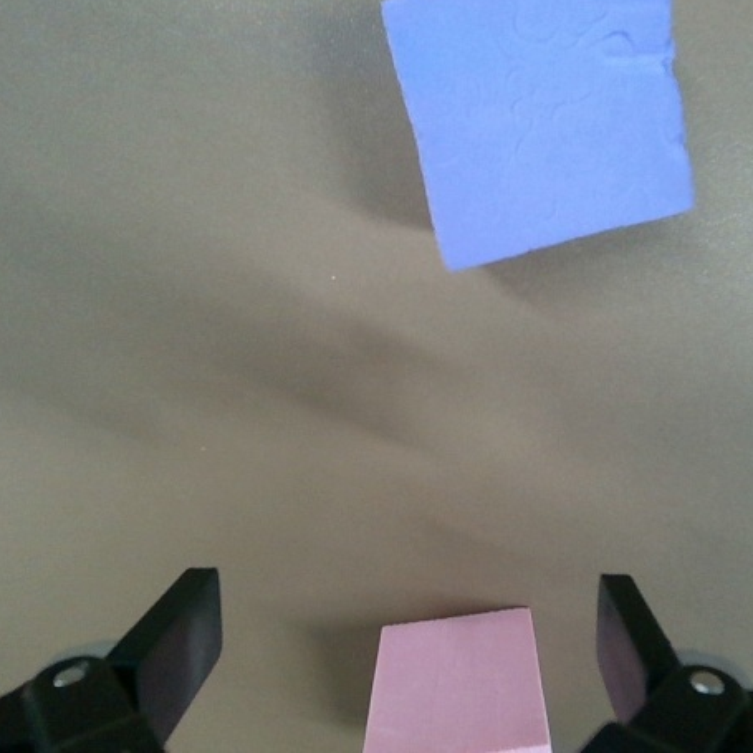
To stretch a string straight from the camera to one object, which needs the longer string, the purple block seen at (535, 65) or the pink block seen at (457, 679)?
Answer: the pink block
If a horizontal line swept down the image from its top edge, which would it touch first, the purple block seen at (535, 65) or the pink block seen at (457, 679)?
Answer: the purple block
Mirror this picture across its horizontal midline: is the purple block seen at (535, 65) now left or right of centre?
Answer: right
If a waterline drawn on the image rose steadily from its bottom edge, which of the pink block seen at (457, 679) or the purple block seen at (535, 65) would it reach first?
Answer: the pink block
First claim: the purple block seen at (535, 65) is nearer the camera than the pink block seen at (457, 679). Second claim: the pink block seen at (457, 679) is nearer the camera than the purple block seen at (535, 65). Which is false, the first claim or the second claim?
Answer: the second claim
